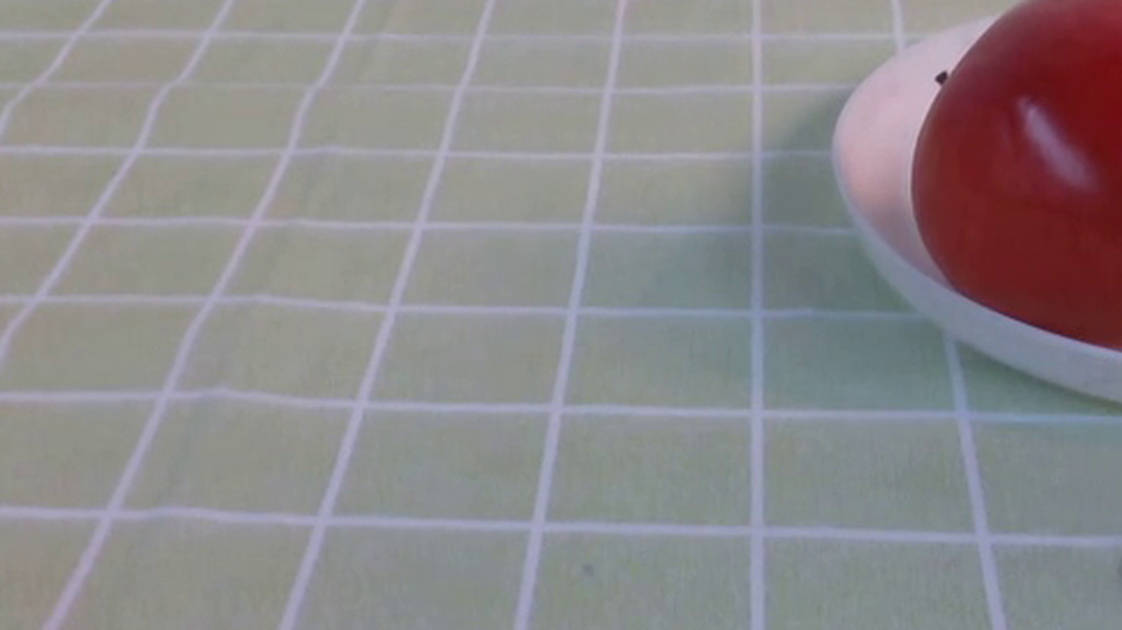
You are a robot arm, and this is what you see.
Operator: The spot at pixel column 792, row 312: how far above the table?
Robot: It's 0.0 inches up.
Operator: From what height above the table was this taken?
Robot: The camera is at 8.4 inches.
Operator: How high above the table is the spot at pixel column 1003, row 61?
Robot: It's 2.8 inches up.
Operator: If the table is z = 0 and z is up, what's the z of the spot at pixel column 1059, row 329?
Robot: It's 0.8 inches up.
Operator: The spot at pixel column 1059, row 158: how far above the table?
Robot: It's 2.4 inches up.
